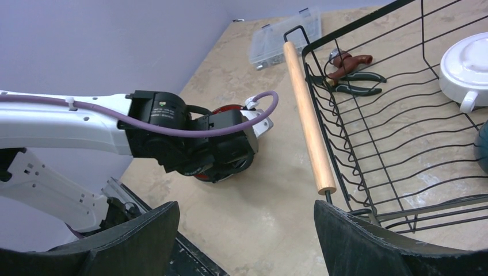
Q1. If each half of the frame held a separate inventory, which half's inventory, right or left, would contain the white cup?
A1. right

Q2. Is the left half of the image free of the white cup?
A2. yes

